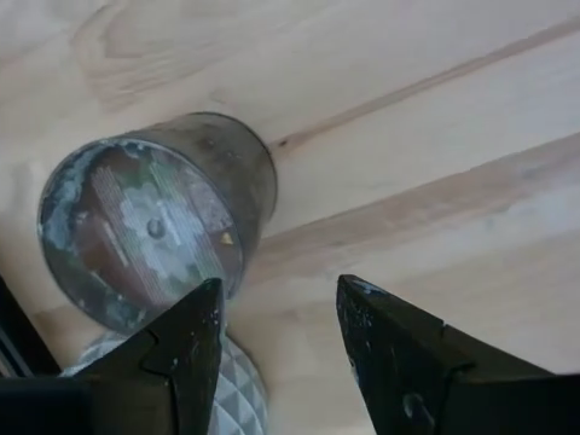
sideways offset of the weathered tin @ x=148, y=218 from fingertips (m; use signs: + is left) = 0.04
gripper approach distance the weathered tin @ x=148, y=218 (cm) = 3
